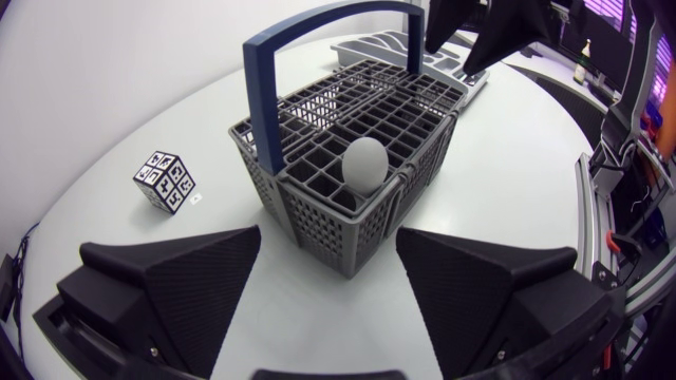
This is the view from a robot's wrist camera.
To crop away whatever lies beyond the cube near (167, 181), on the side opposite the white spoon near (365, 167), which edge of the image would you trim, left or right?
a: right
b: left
b
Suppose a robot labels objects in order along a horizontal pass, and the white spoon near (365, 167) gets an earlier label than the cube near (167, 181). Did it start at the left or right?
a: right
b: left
a
